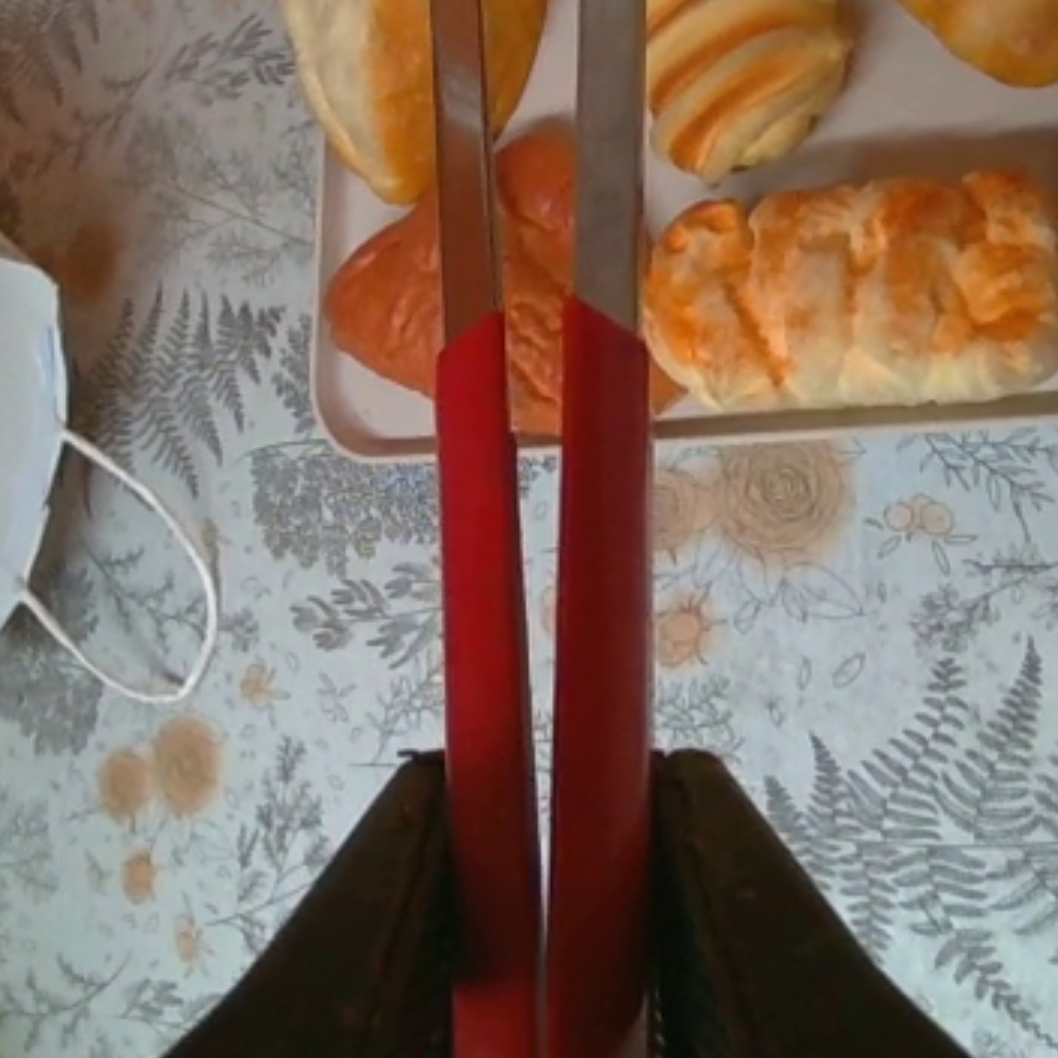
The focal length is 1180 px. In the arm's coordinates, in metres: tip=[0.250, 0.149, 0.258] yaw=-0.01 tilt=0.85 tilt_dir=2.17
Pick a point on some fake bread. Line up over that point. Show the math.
Fake bread: pixel (861, 290)
Where the gripper would land: (557, 811)
Offset right in the image ≈ -0.035 m (as if seen from straight overhead; perspective puts the point's pixel right of the landing spot)
Offset up in the image ≈ 0.102 m
Image right, in the arm's axes = (cos(yaw), sin(yaw)) = (cos(-0.01), sin(-0.01)) = (1.000, -0.010)
Image up, in the arm's axes = (-sin(yaw), cos(yaw)) = (0.010, 1.000)
Move = offset right · image right + offset up · image up = -0.035 · (1.000, -0.010) + 0.102 · (0.010, 1.000) = (-0.034, 0.102) m
New position = tip + move = (0.250, 0.149) + (-0.034, 0.102) = (0.216, 0.251) m
Distance to move = √((-0.034)² + 0.102²) = 0.108 m
Lined up before the move (within 0.02 m)? 0.108 ≥ 0.02, so no
